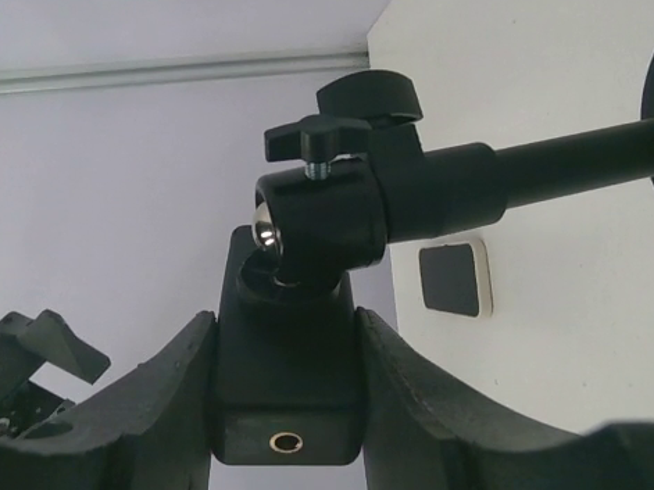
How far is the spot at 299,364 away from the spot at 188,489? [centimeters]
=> 4 centimetres
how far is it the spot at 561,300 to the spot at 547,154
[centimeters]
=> 29 centimetres
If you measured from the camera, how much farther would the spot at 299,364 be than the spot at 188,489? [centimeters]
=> 3 centimetres
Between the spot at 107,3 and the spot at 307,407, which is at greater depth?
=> the spot at 107,3
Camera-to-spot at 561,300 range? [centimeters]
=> 40 centimetres
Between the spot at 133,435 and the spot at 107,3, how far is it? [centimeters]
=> 64 centimetres
